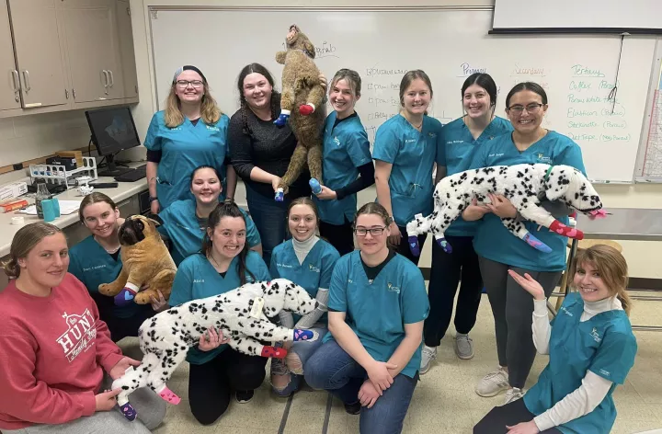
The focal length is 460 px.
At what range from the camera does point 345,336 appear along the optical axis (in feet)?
6.46

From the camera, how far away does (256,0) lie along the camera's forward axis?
3287mm

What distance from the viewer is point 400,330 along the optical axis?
1.97 meters

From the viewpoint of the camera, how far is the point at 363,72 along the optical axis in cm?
334

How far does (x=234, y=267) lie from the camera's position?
211 cm

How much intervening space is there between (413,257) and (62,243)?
5.51ft

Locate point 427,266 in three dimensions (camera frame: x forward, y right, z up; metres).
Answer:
(3.73, 0.79, -0.40)

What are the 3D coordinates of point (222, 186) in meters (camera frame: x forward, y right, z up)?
(2.67, -0.64, 0.18)

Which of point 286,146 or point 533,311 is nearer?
point 533,311

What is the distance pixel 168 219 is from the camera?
2.41 m

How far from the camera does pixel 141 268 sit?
2.09 m

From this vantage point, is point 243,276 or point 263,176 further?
point 263,176

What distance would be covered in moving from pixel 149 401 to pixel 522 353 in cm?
171

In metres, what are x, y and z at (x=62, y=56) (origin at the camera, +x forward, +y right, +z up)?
(2.93, -1.73, 1.03)

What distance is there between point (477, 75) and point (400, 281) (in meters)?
1.01

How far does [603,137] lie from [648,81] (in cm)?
45

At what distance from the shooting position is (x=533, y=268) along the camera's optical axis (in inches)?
78.9

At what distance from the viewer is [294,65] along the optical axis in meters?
2.38

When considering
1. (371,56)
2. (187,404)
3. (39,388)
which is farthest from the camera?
(371,56)

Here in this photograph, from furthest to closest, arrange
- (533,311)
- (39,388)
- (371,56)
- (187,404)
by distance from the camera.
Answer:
(371,56)
(187,404)
(533,311)
(39,388)

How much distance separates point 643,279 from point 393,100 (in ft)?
8.08

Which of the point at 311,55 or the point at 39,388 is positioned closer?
the point at 39,388

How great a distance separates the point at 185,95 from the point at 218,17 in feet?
3.51
